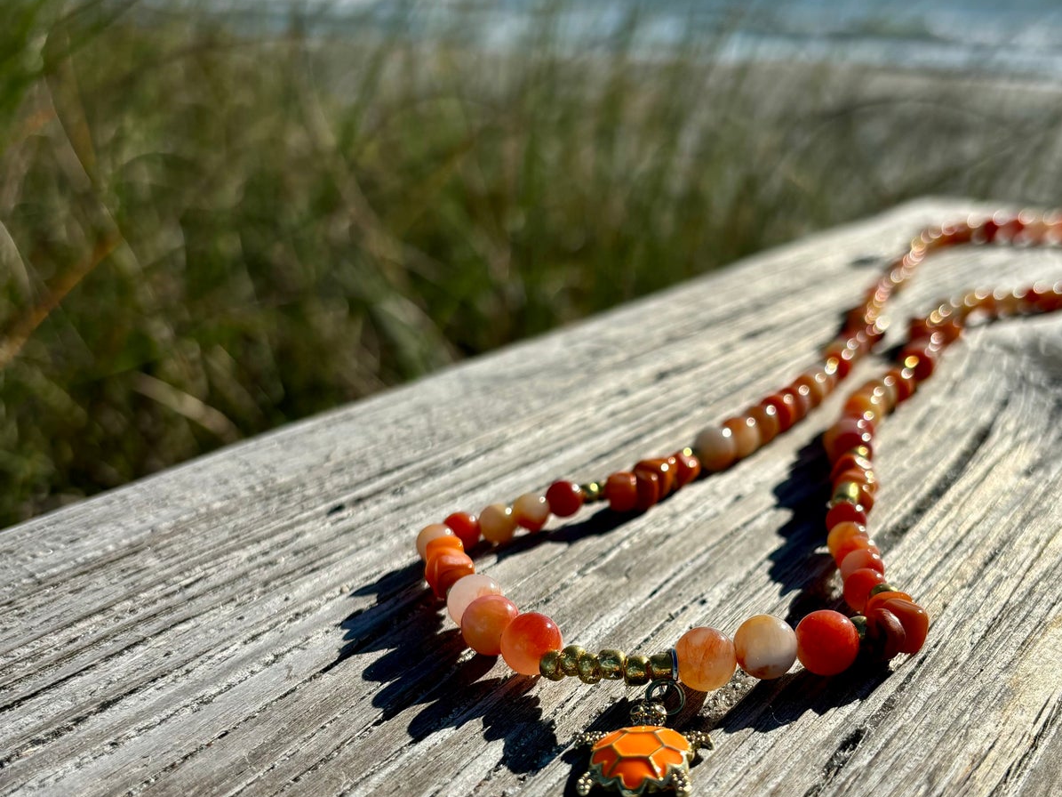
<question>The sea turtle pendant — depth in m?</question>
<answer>0.231</answer>
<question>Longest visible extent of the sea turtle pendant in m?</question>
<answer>0.018</answer>
